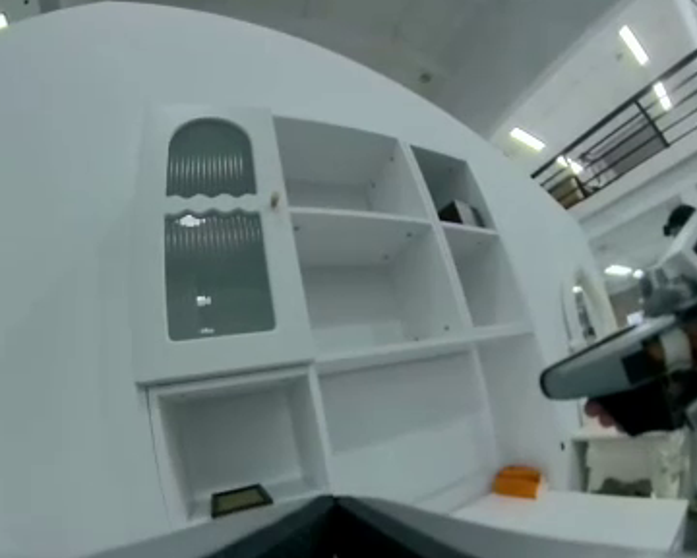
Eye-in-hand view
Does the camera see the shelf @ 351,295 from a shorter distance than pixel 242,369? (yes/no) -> no
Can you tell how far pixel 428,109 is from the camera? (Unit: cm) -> approximately 169.8cm
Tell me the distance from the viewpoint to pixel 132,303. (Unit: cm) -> approximately 41.1cm
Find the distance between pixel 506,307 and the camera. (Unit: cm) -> approximately 89.2cm
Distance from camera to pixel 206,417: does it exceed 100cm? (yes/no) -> no
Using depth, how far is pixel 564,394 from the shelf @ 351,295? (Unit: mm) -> approximately 718mm
